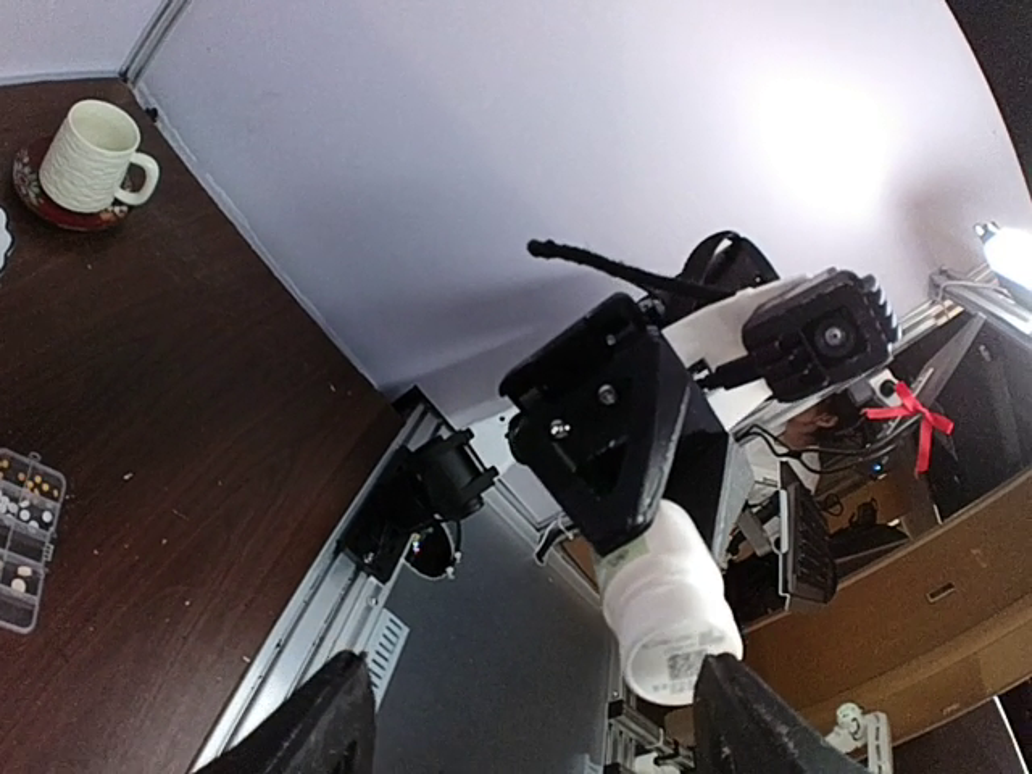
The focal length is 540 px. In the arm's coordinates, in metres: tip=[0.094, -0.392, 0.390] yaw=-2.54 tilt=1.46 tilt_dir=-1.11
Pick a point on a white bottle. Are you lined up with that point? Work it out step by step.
White bottle: pixel (665, 610)
Where the gripper would land, going straight down: below the image
Error right in the image ≈ 0.015 m
Error up in the image ≈ 0.014 m
Image right, in the arm's axes = (cos(yaw), sin(yaw)) = (cos(-2.54), sin(-2.54)) = (-0.824, -0.566)
Image up, in the arm's axes = (-sin(yaw), cos(yaw)) = (0.566, -0.824)
Move = error right × image right + error up × image up = 0.015 × (-0.824, -0.566) + 0.014 × (0.566, -0.824) = (-0.004, -0.020) m
New position = tip + move = (0.094, -0.392) + (-0.004, -0.020) = (0.090, -0.412) m
Distance to move = √((-0.004)² + (-0.020)²) = 0.02040 m
Lined up (within 0.02 m)? 0.02040 ≥ 0.02, so no
